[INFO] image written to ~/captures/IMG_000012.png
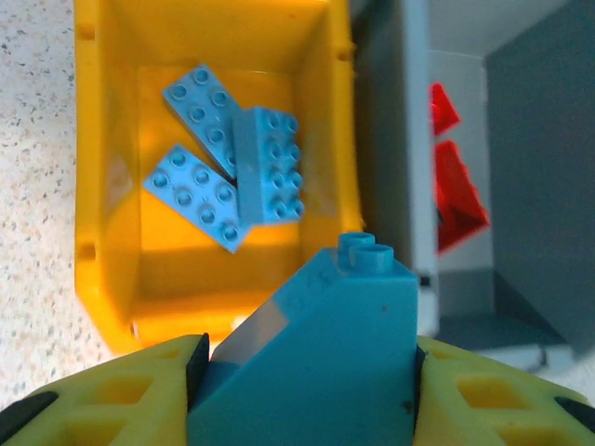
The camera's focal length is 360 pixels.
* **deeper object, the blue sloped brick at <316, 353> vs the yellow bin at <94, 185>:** yellow bin
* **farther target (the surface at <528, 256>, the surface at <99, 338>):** surface at <528, 256>
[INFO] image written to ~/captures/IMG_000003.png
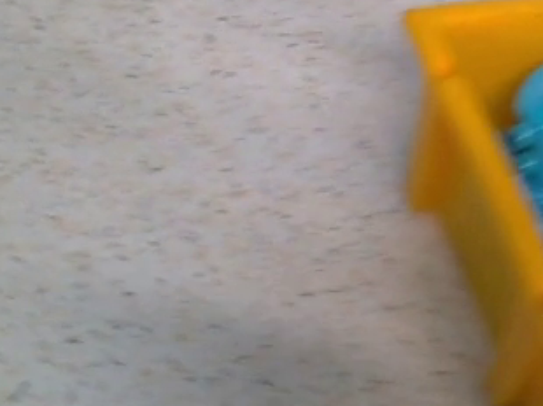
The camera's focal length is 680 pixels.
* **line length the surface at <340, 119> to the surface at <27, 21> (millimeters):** 170
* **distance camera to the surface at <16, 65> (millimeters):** 351
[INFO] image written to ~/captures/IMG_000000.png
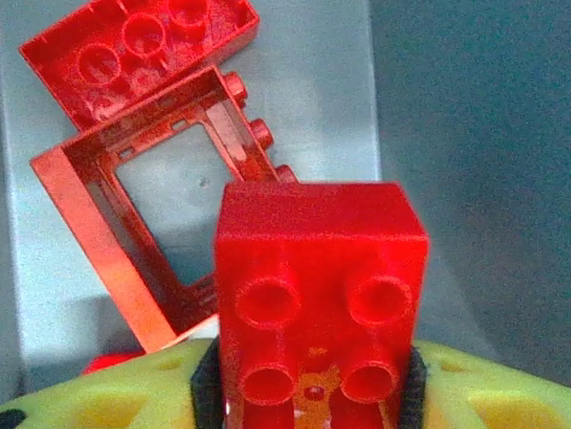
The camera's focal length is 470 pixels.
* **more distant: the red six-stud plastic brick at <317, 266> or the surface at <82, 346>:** surface at <82, 346>
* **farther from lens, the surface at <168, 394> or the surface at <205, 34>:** surface at <205, 34>
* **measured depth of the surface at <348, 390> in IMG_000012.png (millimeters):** 77
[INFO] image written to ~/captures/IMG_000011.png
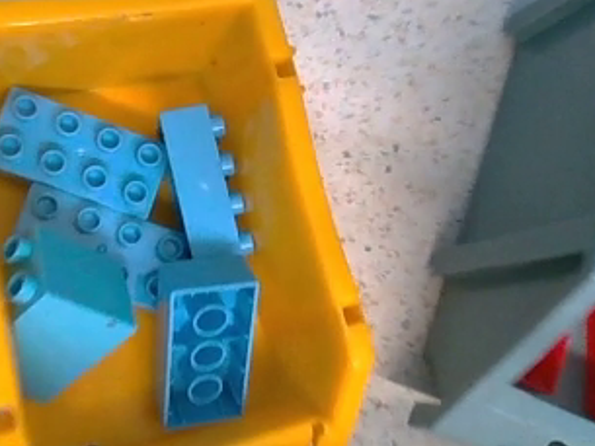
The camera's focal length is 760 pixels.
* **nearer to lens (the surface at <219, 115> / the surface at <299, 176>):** surface at <299, 176>
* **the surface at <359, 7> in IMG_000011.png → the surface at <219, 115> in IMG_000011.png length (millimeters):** 109
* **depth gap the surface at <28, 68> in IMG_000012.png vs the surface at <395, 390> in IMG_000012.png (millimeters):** 131
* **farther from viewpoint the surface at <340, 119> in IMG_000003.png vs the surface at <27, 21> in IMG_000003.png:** surface at <27, 21> in IMG_000003.png
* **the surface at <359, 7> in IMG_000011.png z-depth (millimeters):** 370
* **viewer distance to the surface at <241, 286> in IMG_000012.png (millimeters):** 229
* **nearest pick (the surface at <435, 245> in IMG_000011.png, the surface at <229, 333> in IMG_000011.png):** surface at <229, 333> in IMG_000011.png
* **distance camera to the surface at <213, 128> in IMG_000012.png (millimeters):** 208
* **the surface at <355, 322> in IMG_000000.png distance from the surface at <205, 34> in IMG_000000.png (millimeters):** 112
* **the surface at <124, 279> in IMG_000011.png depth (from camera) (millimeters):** 270
